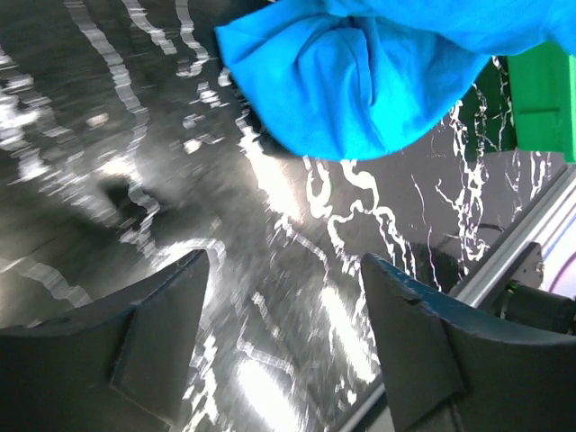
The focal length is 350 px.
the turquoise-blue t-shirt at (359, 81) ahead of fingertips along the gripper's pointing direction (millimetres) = 101
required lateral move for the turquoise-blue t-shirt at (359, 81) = right
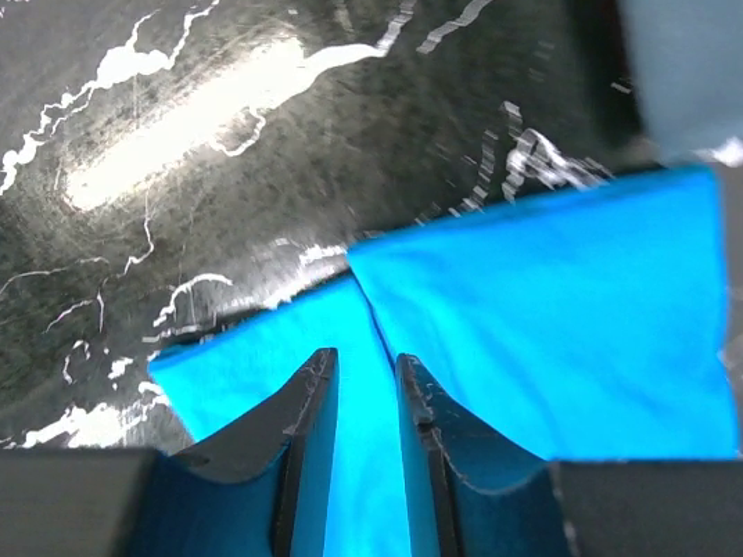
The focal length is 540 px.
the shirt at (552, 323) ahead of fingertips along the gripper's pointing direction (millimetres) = 49
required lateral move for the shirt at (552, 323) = right
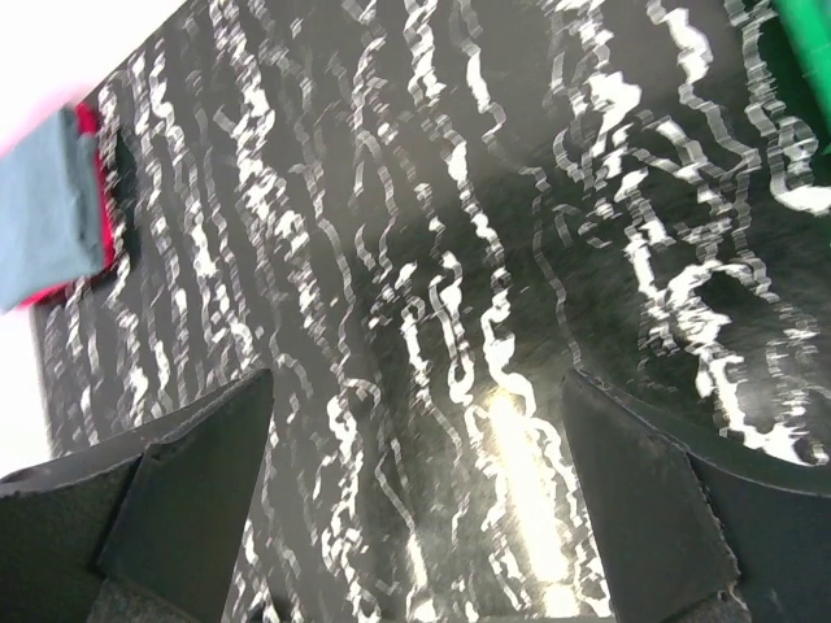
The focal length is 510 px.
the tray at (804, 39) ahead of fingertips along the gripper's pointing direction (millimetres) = 231
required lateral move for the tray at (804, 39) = right
